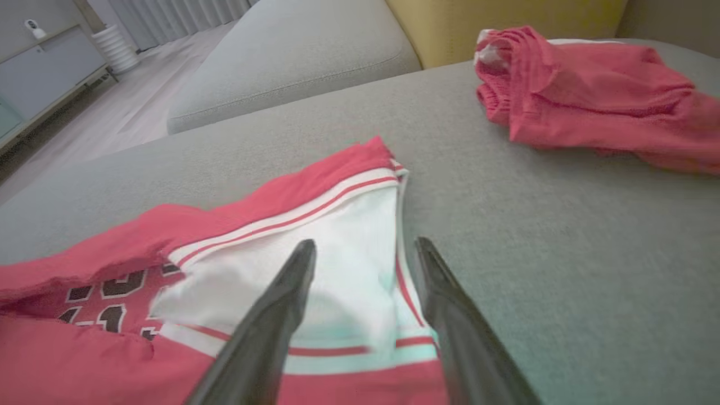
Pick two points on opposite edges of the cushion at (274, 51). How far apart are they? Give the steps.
Actual span ≈ 48.8 cm
Opposite edges: (194, 72), (395, 20)
Span in the image = √((395 - 194)² + (72 - 20)²) = 208 px
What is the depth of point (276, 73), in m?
0.54
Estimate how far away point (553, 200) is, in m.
0.18
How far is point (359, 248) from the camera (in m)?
0.17
